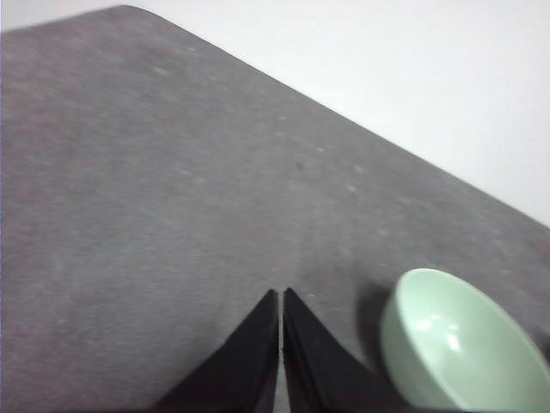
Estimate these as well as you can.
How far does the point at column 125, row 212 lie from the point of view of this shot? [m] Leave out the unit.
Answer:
0.289
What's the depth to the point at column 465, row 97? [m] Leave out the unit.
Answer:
0.689
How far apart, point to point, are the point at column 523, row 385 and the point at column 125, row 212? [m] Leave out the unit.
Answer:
0.324
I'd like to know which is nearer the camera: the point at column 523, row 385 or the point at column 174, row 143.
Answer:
point at column 523, row 385
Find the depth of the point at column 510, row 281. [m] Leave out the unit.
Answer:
0.525
